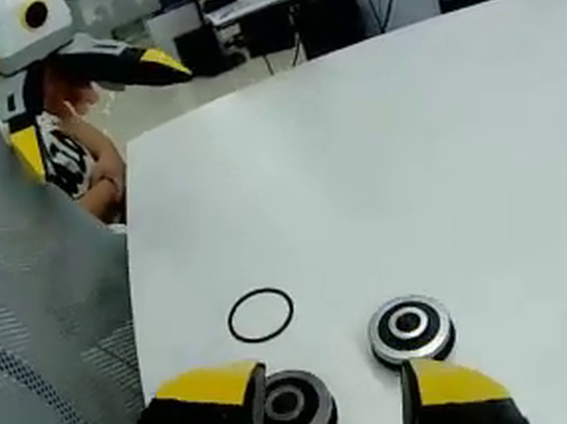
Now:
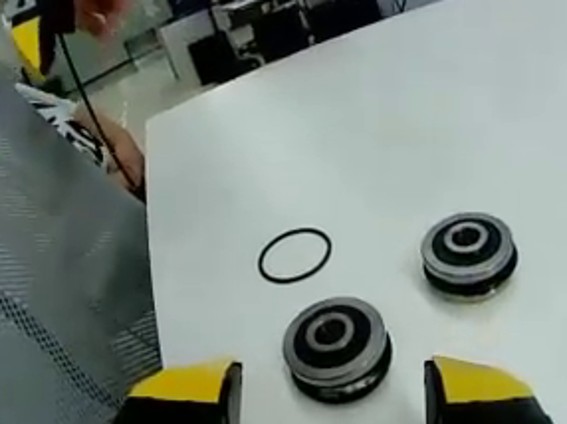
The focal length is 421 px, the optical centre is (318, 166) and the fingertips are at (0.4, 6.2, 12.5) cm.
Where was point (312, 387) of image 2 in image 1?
out of view
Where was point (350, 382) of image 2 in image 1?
out of view
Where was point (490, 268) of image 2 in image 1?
[430, 349]
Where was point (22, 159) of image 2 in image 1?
[6, 207]
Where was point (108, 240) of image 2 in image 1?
[89, 276]
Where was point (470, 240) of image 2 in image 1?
[412, 326]
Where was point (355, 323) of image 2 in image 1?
[306, 395]
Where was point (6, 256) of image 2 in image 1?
[0, 310]
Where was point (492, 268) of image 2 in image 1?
[429, 353]
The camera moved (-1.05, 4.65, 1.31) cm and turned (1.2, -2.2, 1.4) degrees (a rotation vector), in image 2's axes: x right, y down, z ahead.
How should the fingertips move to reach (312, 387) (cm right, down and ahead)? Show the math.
Same point in image 1: out of view, so can't triangulate
Depth ~ 14.3 cm
Right of the camera ~ -0.2 cm
Down from the camera ~ 8.3 cm
From the fingertips = (right, down, depth) - fingertips = (-0.2, 8.3, 14.3) - (0.4, 6.2, 12.5) = (-0.6, 2.1, 1.8) cm
Between the fingers? no
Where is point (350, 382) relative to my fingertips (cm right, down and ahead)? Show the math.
Same point in image 1: out of view, so can't triangulate
Depth ~ 13.9 cm
Right of the camera ~ 1.2 cm
Down from the camera ~ 7.9 cm
From the fingertips = (right, down, depth) - fingertips = (1.2, 7.9, 13.9) - (0.4, 6.2, 12.5) = (0.8, 1.7, 1.4) cm
Between the fingers? maybe
